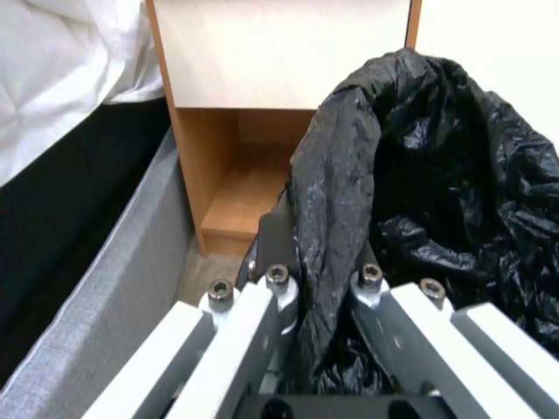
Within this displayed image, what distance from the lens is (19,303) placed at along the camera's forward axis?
12.41 inches

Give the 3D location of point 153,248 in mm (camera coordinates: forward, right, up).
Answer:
(494, -222, -51)

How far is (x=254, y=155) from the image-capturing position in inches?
31.92

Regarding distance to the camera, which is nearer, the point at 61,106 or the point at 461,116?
the point at 461,116

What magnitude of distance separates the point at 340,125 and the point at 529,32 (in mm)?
402

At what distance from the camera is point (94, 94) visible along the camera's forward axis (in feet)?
1.054

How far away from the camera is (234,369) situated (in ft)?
0.216

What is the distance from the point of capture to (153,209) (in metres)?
0.495

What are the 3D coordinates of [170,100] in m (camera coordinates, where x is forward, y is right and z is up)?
(0.488, -0.190, 0.140)

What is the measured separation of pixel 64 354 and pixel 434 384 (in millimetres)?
399

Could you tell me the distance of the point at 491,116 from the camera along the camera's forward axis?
0.556ft

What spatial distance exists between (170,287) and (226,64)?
34.1 centimetres

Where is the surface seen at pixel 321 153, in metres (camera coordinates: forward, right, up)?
(0.120, 0.017, 0.018)

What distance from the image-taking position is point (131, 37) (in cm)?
46.4

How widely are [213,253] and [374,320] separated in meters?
0.606

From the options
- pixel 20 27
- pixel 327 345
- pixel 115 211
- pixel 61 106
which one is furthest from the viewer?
pixel 115 211

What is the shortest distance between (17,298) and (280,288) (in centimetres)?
37.1

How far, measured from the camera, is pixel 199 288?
0.610m

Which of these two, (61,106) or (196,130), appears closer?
(61,106)

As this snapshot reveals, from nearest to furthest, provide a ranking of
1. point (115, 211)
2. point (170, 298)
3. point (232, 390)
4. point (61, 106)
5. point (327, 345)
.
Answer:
point (232, 390)
point (327, 345)
point (61, 106)
point (115, 211)
point (170, 298)

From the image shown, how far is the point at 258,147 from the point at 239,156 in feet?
0.204

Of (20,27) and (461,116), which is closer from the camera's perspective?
(461,116)

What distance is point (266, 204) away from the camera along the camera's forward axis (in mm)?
669
